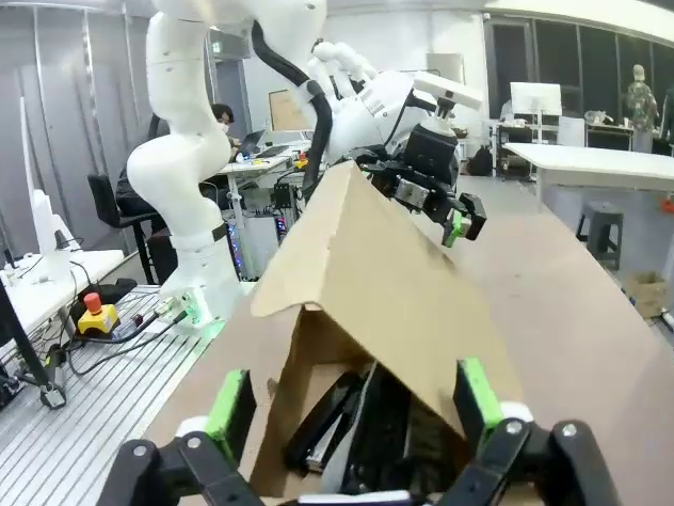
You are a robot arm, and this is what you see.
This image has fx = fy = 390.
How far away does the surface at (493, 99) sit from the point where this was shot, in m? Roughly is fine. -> 5.34 metres
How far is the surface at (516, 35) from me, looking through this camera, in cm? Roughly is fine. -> 488 centimetres
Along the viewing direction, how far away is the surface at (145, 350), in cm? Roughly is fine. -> 69 centimetres
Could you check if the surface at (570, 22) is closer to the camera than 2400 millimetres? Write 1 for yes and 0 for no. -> 0
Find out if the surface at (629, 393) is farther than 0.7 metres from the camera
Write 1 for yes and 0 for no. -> 0
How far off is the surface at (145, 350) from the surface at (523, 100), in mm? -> 4669 millimetres
